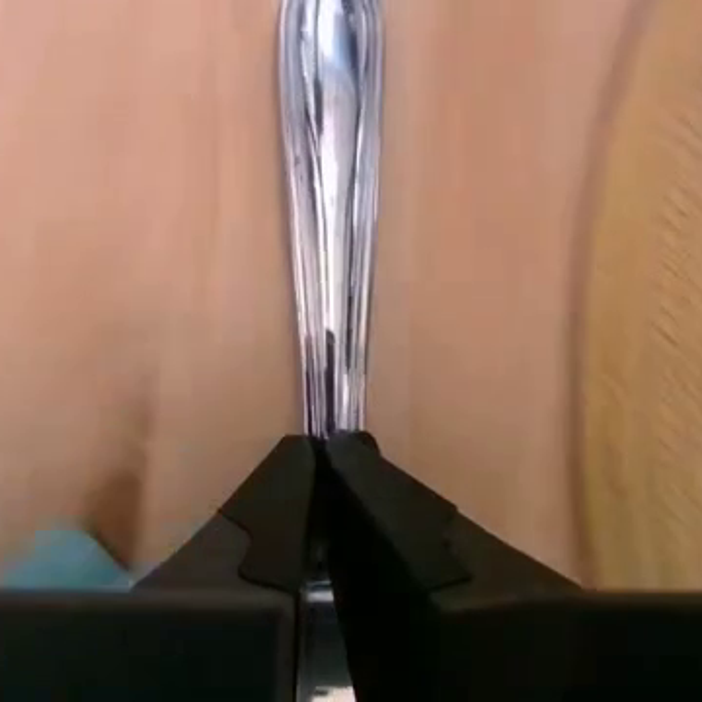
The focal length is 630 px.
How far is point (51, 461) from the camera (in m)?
0.103
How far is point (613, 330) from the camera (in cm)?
10.3
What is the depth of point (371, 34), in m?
0.108
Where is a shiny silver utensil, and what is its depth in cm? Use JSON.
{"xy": [328, 28], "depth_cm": 10.8}
